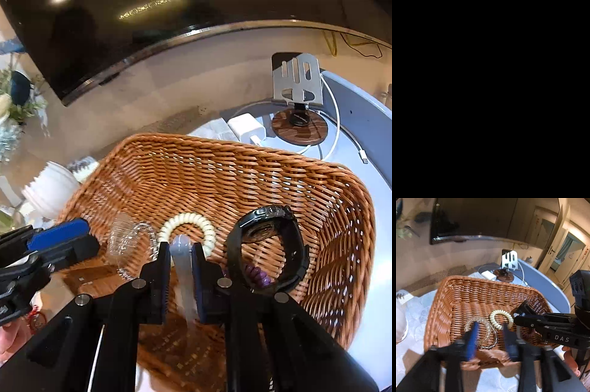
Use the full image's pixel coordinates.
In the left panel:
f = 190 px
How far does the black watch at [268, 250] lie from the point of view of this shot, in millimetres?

The black watch at [268, 250] sits about 152 mm away.

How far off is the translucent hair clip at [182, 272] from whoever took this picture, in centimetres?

I'd say 11.8 cm.

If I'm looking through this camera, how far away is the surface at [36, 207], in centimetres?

Close to 21.9 cm.

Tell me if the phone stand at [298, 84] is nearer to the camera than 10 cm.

No

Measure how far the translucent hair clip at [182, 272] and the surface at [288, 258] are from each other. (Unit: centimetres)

~8.7 cm

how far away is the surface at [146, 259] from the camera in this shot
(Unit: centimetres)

About 17.4 cm from the camera.

